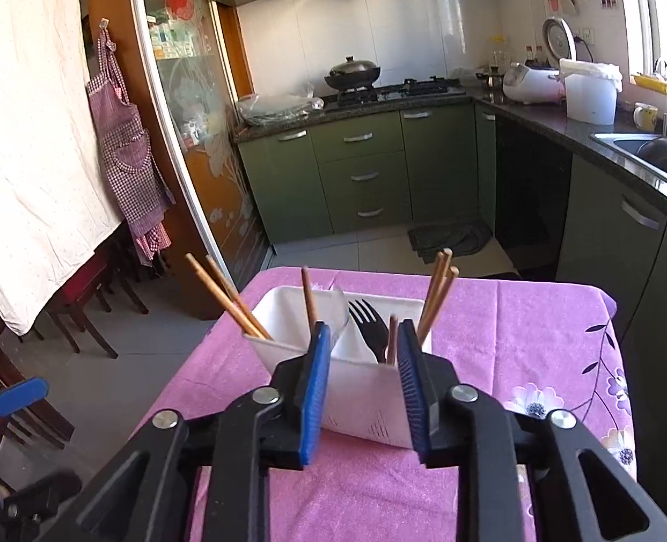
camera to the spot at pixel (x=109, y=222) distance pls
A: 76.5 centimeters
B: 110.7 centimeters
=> B
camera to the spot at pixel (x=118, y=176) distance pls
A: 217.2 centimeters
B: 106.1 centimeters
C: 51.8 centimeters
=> B
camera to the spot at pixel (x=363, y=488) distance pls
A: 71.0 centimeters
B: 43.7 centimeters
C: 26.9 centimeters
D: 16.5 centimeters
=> C
